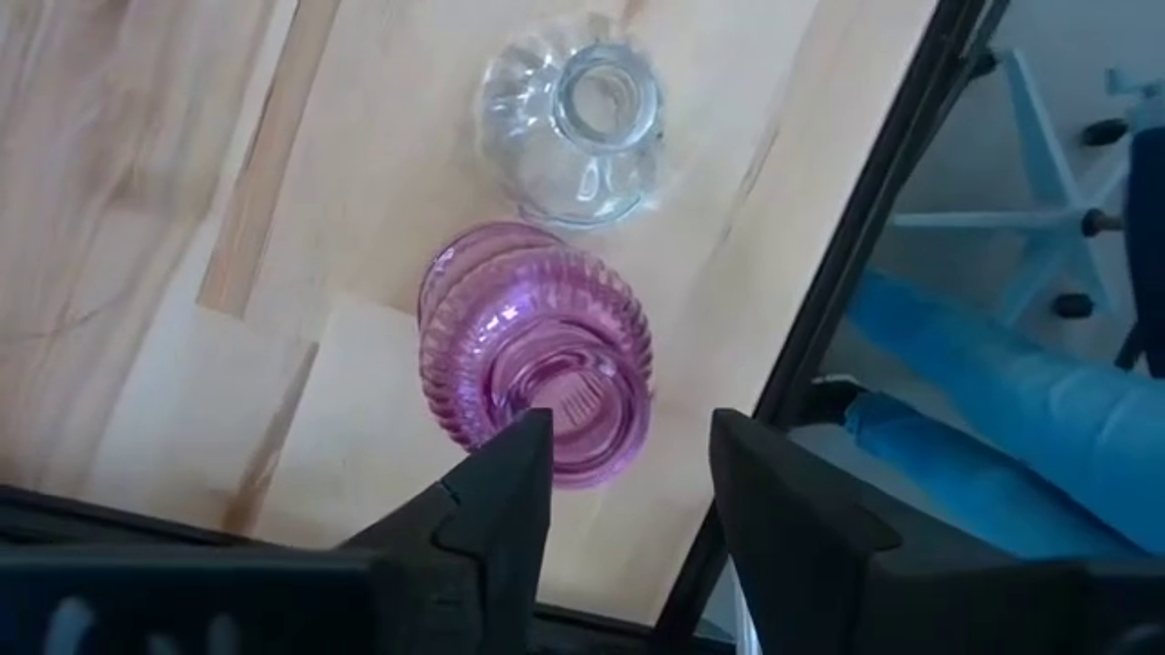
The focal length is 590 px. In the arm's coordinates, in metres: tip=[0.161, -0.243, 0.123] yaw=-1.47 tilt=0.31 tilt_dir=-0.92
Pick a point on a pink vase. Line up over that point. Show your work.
Pink vase: pixel (539, 352)
Going straight down, the gripper lands at: (604, 400)
Gap right in the image ≈ -0.013 m
Gap up in the image ≈ 0.011 m
Image right, in the arm's axes = (cos(yaw), sin(yaw)) = (cos(-1.47), sin(-1.47)) = (0.101, -0.995)
Image up, in the arm's axes = (-sin(yaw), cos(yaw)) = (0.995, 0.101)
Move = gap right * image right + gap up * image up = -0.013 * (0.101, -0.995) + 0.011 * (0.995, 0.101) = (0.010, 0.014) m
Target = tip + move = (0.161, -0.243) + (0.010, 0.014) = (0.171, -0.229) m
Distance to move = sqrt(0.010^2 + 0.014^2) = 0.017 m
Already lined up (within 0.02 m)? 0.017 < 0.02, so yes
